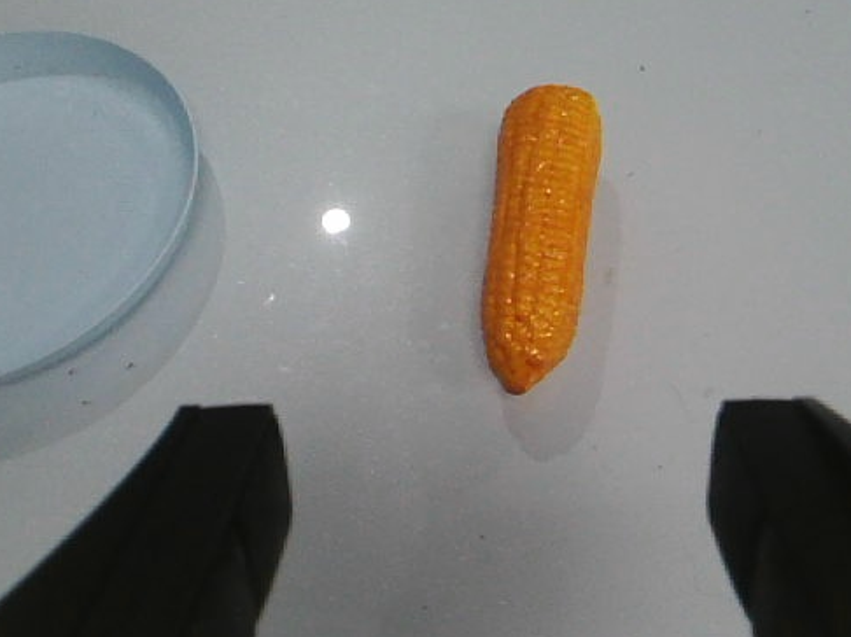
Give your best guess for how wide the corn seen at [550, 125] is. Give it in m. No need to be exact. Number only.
0.04
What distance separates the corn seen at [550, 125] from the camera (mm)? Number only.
351
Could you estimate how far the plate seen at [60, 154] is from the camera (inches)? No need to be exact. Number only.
16
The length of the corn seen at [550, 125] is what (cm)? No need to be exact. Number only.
13
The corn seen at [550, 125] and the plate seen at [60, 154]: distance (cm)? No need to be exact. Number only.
23
